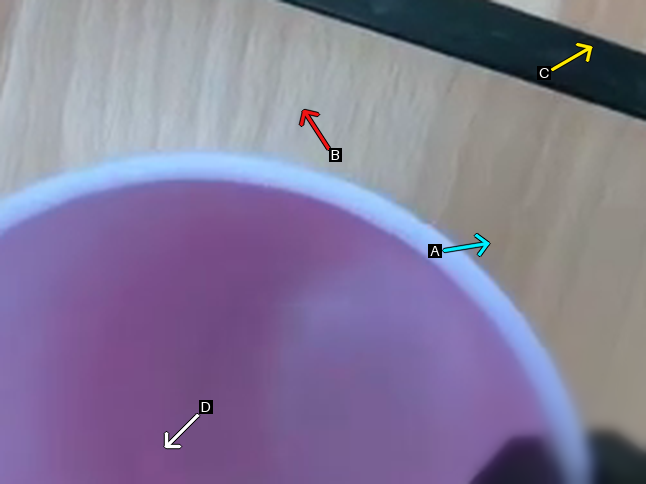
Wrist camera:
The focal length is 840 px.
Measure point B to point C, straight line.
About 6.7 centimeters

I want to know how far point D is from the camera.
About 14.9 centimeters

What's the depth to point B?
About 18.1 centimeters

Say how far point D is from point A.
About 7.7 centimeters

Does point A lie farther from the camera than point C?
Yes

